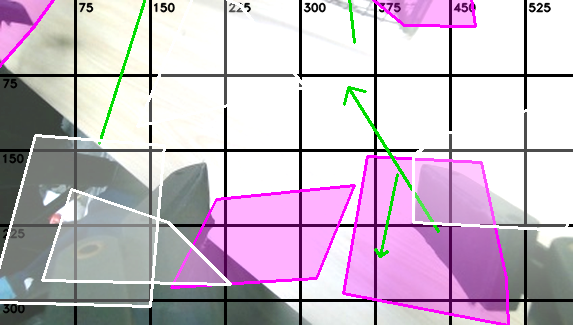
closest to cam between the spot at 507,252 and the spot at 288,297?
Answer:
The spot at 507,252
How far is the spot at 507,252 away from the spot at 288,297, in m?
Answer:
About 0.181 meters
